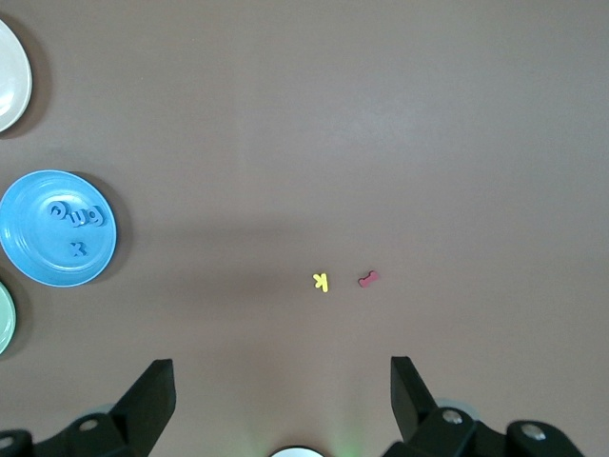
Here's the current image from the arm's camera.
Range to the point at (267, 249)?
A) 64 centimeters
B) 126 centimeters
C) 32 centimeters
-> A) 64 centimeters
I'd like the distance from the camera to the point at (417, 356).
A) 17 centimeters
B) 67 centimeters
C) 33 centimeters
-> B) 67 centimeters
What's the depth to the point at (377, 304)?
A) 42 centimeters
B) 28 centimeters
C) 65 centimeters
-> C) 65 centimeters
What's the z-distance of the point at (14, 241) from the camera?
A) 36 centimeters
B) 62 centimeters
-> B) 62 centimeters
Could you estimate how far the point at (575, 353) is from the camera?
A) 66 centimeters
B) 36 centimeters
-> A) 66 centimeters
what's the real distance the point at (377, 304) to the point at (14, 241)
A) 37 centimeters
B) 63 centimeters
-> B) 63 centimeters
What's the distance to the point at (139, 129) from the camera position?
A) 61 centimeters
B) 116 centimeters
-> A) 61 centimeters
